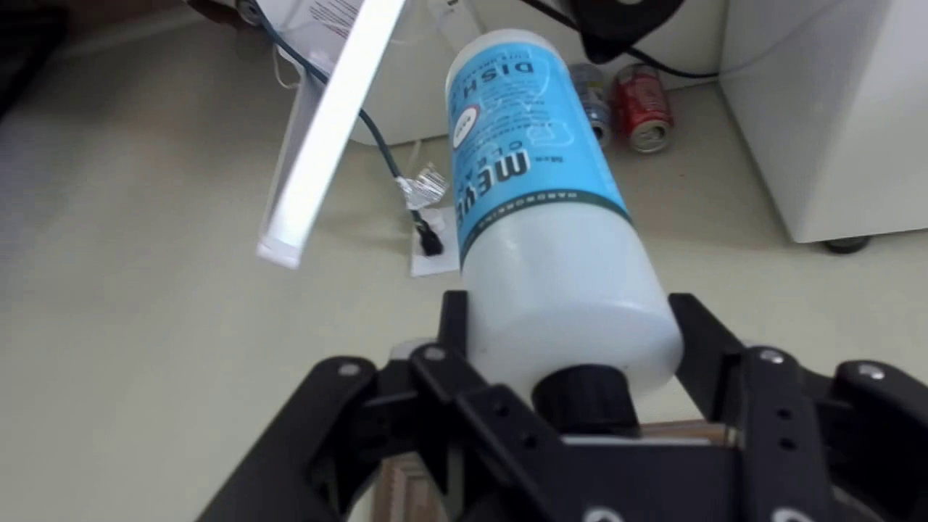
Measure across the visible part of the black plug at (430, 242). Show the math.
True size: about 4.9 cm
Endpoints: (420, 222), (436, 254)
Size in the image = sqrt((436 - 420)^2 + (254 - 222)^2) = 36 px
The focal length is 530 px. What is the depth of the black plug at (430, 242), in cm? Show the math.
Distance from the camera = focal length * true size / size in the image = 530 * 4.9 / 36 = 72.1 cm
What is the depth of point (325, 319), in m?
0.717
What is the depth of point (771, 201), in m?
0.614
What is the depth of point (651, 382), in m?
0.151
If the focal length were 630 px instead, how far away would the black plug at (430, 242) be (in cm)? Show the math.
Distance from the camera = focal length * true size / size in the image = 630 * 4.9 / 36 = 85.8 cm
